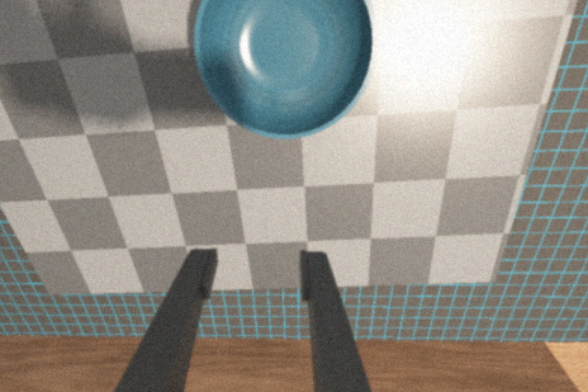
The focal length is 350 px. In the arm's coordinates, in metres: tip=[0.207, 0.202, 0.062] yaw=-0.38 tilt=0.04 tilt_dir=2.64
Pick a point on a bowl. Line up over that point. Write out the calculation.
Bowl: pixel (285, 45)
Where the gripper would land: (277, 122)
Gap right in the picture ≈ 0.003 m
Gap up in the picture ≈ 0.046 m
Picture right, in the arm's axes = (cos(yaw), sin(yaw)) = (cos(-0.38), sin(-0.38)) = (0.929, -0.371)
Picture up, in the arm's axes = (-sin(yaw), cos(yaw)) = (0.371, 0.929)
Move = gap right × picture right + gap up × picture up = 0.003 × (0.929, -0.371) + 0.046 × (0.371, 0.929) = (0.020, 0.042) m
New position = tip + move = (0.207, 0.202) + (0.020, 0.042) = (0.227, 0.244) m
Distance to move = √(0.020² + 0.042²) = 0.047 m
Lined up before the move (within 0.02 m)? 0.047 ≥ 0.02, so no
